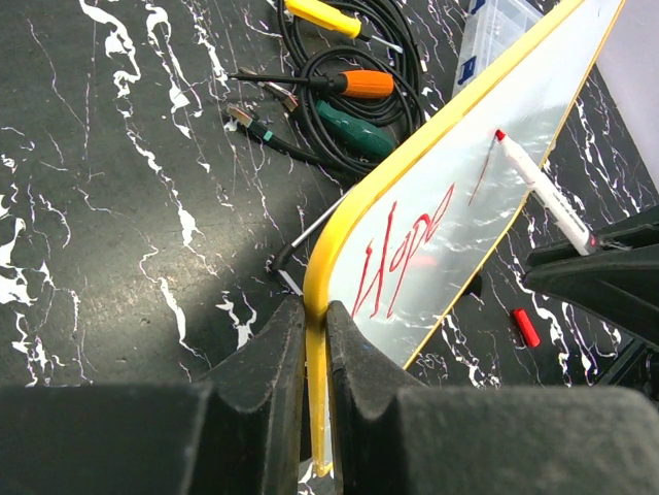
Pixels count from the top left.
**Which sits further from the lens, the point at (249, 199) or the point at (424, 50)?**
point at (424, 50)

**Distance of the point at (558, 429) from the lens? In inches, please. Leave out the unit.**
1.2

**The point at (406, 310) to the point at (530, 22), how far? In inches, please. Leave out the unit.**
20.6

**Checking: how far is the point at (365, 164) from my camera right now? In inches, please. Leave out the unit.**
17.1

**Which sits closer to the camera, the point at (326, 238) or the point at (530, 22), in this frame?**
point at (326, 238)

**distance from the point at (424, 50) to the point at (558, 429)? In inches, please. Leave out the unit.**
22.2

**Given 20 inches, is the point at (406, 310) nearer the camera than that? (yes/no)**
yes

